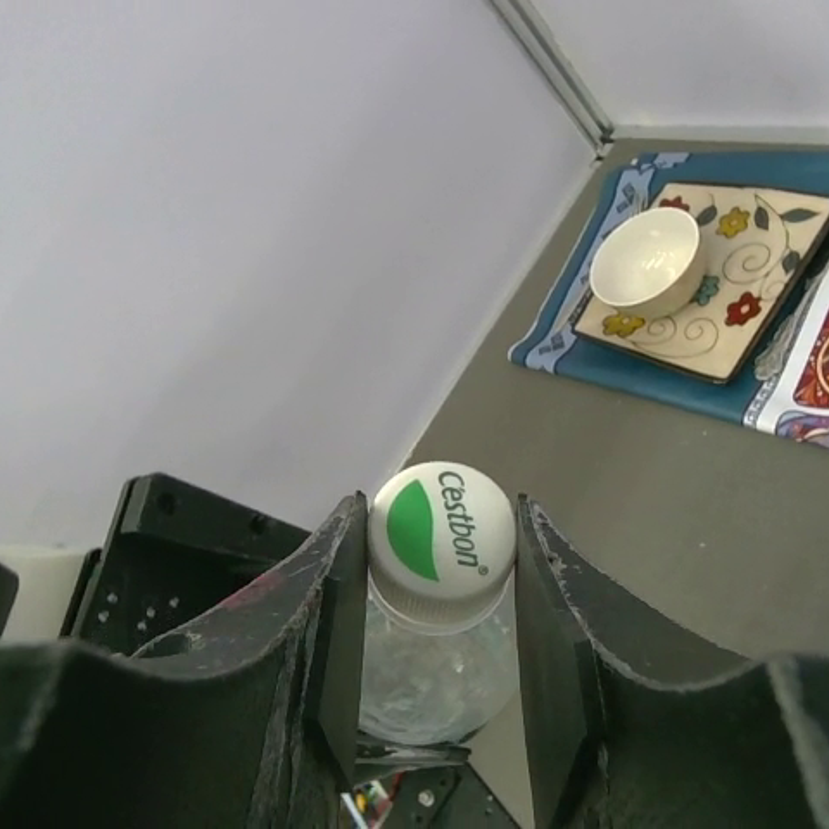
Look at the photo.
1. Need to know how long the green label at 408,513 is before moving on. I need it in millimetres. A rough figure will do. Return JSON.
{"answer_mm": 18}
2. How much distance separates the camera from the patterned placemat at 807,380 in millimetres? A rough figure will do. Return JSON.
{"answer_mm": 577}
3. Depth estimate for the green label at 408,513, please. I need it in millimetres. A rough figure will do. Return JSON.
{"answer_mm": 138}
